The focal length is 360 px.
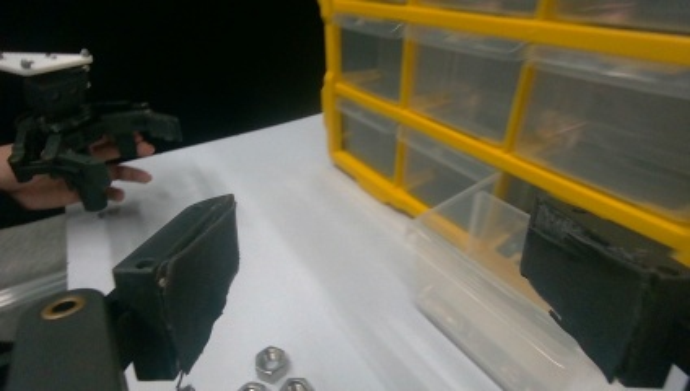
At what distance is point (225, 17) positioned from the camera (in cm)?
67.1

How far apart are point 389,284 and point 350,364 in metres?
0.09

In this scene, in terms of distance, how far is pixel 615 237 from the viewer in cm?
7.1

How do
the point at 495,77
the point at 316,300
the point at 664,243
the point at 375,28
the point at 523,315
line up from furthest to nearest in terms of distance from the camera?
the point at 375,28, the point at 316,300, the point at 495,77, the point at 664,243, the point at 523,315

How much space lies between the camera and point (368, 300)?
1.022 ft

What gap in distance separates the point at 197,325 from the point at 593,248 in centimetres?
8.2

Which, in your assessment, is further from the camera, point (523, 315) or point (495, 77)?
point (495, 77)

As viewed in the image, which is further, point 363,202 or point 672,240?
point 363,202

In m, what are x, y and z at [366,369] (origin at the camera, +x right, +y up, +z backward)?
(0.017, -0.128, -0.260)

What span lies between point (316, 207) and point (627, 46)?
1.039 ft

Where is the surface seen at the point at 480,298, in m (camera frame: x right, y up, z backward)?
(0.081, -0.062, -0.210)

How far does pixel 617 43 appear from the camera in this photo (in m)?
0.20

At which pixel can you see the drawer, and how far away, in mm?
(479,269), 203 mm

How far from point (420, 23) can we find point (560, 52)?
0.12 meters

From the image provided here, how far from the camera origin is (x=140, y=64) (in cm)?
62.2

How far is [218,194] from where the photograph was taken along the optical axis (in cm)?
45.5

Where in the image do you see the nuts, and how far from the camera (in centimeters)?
(270, 364), 26.1 centimeters

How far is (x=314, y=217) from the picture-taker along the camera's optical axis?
412 millimetres

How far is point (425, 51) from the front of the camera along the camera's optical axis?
1.055 ft
